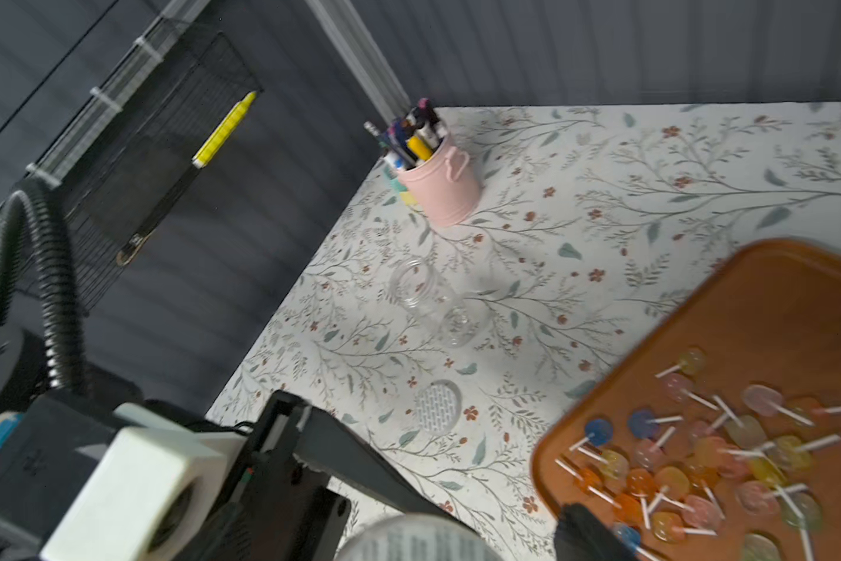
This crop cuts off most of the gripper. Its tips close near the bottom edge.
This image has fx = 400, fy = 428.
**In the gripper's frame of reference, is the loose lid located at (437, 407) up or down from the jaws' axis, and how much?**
Down 8.7 inches.

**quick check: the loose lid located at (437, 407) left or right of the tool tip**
Right.

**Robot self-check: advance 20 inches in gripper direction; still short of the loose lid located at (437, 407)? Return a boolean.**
False

